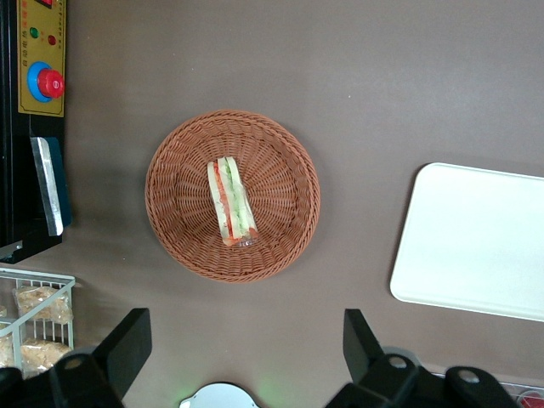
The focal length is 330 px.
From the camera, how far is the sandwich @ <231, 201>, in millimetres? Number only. 510
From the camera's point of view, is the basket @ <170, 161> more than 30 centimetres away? Yes.
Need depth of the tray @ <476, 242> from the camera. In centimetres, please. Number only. 59.5
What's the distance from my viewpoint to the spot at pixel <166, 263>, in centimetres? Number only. 64.3
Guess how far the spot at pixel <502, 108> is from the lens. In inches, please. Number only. 21.3
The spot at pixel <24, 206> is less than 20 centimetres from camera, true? No.
